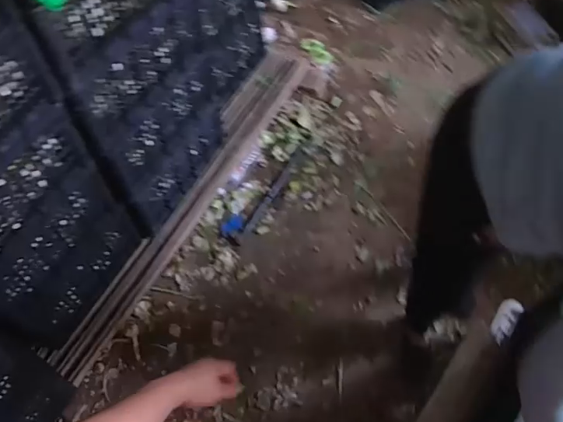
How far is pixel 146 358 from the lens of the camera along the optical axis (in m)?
1.486

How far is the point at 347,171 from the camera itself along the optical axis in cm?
187.0

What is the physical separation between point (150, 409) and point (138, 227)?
42.10 inches

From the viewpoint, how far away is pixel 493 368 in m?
1.058

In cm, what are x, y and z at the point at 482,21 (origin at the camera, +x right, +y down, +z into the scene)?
(119.1, -104.0, 240.3)

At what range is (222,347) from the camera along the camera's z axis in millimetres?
1505

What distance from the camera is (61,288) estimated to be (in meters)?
1.238

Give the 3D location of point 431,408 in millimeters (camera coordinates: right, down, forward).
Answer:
(434, 517, 1195)

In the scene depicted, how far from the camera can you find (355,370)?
1.465 metres

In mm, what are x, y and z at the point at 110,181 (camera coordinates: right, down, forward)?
(-450, -80, 1220)

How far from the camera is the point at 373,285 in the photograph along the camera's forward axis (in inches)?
64.08

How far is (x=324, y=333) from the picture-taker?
1532mm

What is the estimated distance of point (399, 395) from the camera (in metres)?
1.421
